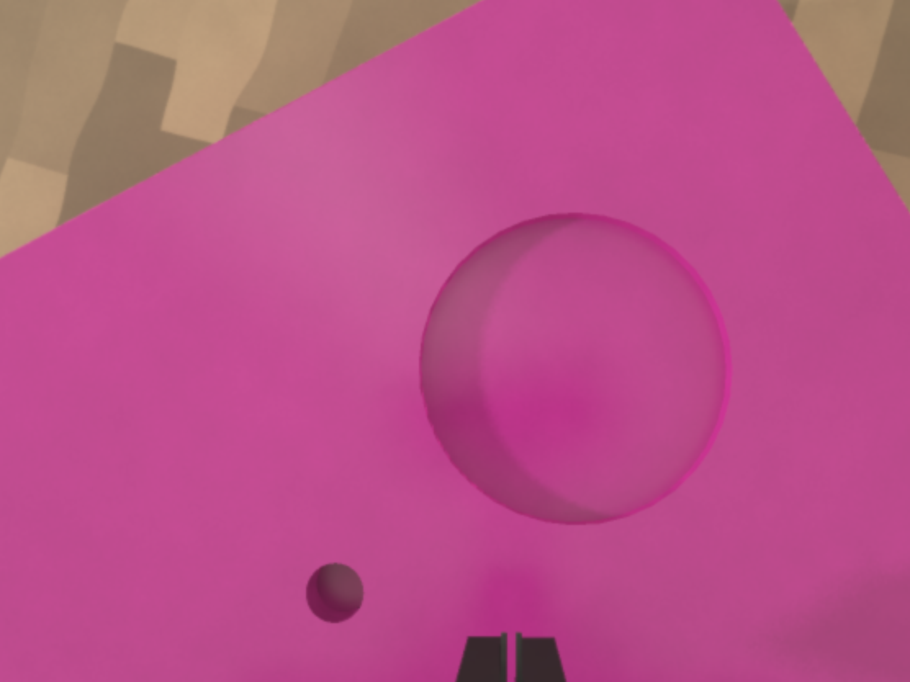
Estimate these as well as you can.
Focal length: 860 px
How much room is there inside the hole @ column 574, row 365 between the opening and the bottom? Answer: ~0.4 centimeters.
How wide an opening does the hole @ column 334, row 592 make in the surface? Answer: ~0.9 centimeters.
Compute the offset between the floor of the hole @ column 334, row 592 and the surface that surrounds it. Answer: ~0.8 centimeters.
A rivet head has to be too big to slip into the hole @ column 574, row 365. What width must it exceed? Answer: ~5.0 centimeters.
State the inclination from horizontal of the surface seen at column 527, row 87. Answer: ~0°.
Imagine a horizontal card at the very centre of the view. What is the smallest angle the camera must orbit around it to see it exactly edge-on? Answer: ~84°.
